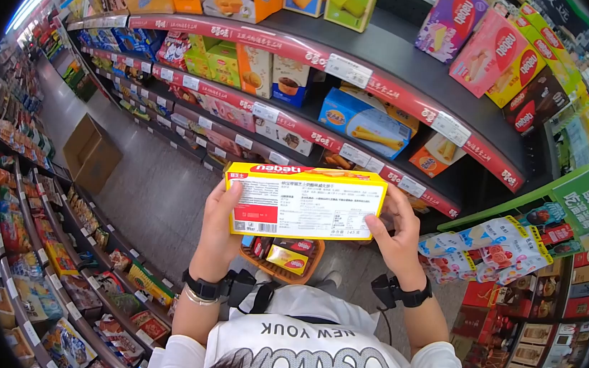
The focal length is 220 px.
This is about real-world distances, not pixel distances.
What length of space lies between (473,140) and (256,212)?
1.321ft

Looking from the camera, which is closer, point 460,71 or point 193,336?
point 193,336

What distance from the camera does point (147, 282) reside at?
110.4cm

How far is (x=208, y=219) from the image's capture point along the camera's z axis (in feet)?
0.845

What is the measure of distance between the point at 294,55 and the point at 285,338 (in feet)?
1.496

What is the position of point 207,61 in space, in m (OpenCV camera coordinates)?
(-0.256, -0.352, 0.534)

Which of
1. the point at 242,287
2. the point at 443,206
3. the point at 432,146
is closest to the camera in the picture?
the point at 242,287

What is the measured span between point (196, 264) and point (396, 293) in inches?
12.29

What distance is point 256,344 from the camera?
0.226 meters

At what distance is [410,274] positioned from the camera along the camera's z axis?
0.269 metres

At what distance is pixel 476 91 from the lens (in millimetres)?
325

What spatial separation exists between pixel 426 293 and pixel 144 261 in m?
1.629

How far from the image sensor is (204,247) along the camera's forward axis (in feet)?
0.866

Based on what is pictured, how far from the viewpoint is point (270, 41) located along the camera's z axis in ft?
1.163

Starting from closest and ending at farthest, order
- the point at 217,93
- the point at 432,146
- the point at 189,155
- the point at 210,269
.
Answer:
1. the point at 210,269
2. the point at 432,146
3. the point at 217,93
4. the point at 189,155

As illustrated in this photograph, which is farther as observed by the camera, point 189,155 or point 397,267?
point 189,155

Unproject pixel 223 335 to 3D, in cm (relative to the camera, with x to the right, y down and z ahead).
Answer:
(-10.4, 21.5, 25.1)

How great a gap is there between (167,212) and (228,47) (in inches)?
54.99

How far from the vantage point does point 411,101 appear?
12.80 inches

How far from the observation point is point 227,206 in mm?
248

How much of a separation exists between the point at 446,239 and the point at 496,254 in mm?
195

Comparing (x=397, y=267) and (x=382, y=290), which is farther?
(x=382, y=290)

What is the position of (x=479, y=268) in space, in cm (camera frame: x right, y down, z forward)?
(69.8, 32.4, 57.3)
